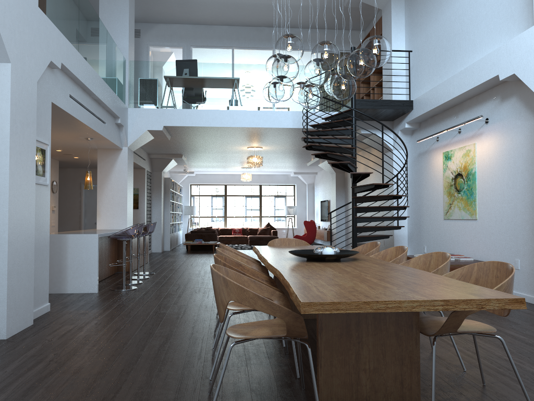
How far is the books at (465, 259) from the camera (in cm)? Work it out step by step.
Edge pixels: (454, 258), (473, 259)
Real size ≈ 29.1 cm
Size in the image = sqrt((473 - 454)^2 + (259 - 258)^2) = 19 px
Focal length ≈ 460 px
Depth = focal length * real size / size in the image = 460 * 29.1 / 19 = 704.5 cm
